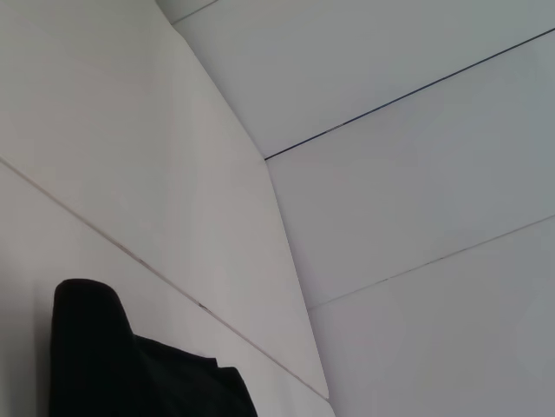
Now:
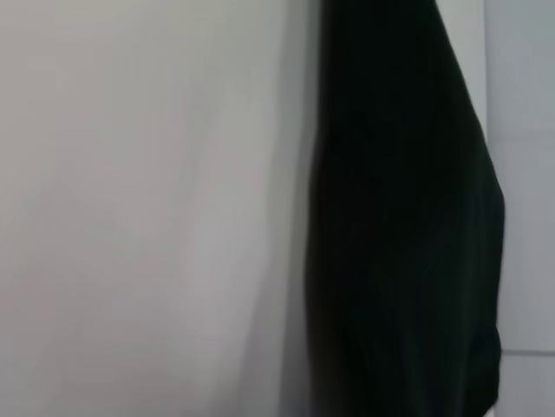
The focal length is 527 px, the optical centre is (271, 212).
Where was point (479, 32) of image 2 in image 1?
[273, 219]
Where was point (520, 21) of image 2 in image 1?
[306, 199]
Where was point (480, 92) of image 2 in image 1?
[286, 273]
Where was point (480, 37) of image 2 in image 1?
[275, 223]
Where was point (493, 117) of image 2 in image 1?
[306, 288]
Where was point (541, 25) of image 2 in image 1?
[323, 199]
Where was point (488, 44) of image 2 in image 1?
[286, 223]
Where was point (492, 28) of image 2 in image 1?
[286, 208]
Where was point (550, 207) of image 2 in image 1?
[373, 363]
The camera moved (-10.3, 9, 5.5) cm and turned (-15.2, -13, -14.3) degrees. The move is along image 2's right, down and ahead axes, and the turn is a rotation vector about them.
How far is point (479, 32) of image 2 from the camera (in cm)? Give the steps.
Match in image 1: (273, 219)
Lens distortion: small
With the camera's turn undone = (273, 219) rotated by (15.2, 13, 14.3) degrees = (413, 91)
Disparity in x = 413 - 479 = -66 px
Pixels from centre = 413 - 271 = 142 px
Depth = (focal length · move right - pixels from centre · move ahead) / disparity = (527 · (-10.3) - 142 · 5.5) / (-66) = (-5428.1 - 781) / (-66) = -6209.1 / (-66) = 94.1 cm
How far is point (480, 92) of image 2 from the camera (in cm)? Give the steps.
Match in image 1: (286, 273)
Lens distortion: small
With the camera's turn undone = (286, 273) rotated by (15.2, 13, 14.3) degrees = (410, 150)
Disparity in x = 410 - 480 = -70 px
Pixels from centre = 410 - 271 = 139 px
Depth = (focal length · move right - pixels from centre · move ahead) / disparity = (527 · (-10.3) - 139 · 5.5) / (-70) = (-5428.1 - 764.5) / (-70) = -6192.6 / (-70) = 88.5 cm
